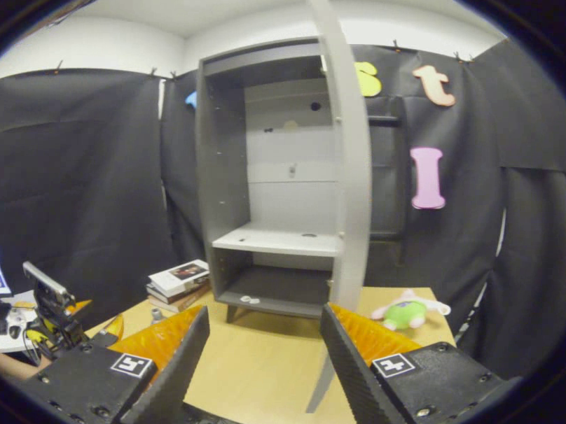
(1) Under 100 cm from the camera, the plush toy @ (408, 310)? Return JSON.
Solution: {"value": true}
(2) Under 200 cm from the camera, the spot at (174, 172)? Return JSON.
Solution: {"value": true}
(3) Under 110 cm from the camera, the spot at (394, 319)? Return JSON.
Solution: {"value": true}
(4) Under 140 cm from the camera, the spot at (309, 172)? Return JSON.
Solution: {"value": true}
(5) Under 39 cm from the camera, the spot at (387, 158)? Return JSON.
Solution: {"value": false}
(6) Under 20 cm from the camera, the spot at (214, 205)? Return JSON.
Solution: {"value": false}
